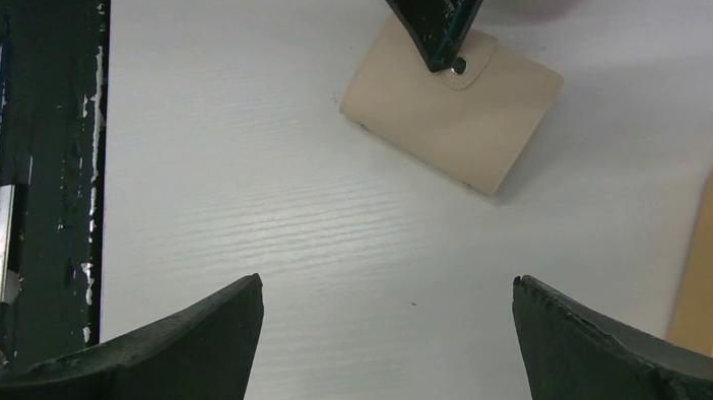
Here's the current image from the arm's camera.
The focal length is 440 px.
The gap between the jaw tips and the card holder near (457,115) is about 134 millimetres.
